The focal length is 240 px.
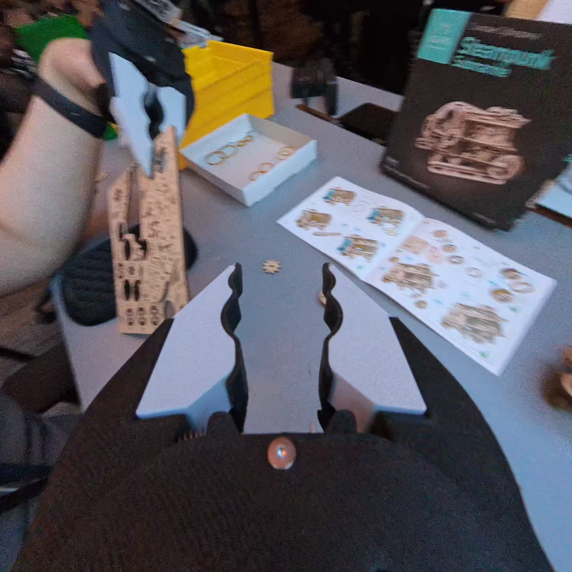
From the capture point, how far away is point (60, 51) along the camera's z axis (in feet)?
0.80

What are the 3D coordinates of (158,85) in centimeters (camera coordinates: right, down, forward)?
(-13.0, -20.5, 24.5)

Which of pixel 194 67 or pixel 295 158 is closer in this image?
pixel 295 158

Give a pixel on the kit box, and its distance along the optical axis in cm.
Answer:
[483, 117], 26.8 cm

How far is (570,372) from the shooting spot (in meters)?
0.22

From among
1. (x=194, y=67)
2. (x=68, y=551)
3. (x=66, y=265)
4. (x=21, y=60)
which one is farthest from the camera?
(x=21, y=60)

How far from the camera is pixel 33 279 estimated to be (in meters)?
0.33

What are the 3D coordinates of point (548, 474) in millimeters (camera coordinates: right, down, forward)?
(202, 145, 185)

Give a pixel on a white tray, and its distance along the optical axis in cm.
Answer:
(247, 158), 46.3 cm

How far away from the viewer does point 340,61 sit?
6.597 ft

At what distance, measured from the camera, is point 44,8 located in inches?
44.75

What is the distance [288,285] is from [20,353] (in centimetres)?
88.5

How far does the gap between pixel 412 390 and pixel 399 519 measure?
0.103ft

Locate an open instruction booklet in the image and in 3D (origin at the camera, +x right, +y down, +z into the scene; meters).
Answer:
(418, 269), at (0.159, -0.020, 0.288)

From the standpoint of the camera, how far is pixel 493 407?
0.21 metres

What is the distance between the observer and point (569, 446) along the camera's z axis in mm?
192

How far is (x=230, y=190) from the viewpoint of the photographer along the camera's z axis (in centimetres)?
39.0

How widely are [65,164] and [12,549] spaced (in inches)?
14.94

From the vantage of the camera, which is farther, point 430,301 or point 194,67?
point 194,67

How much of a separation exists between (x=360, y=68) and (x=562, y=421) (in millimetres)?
2850
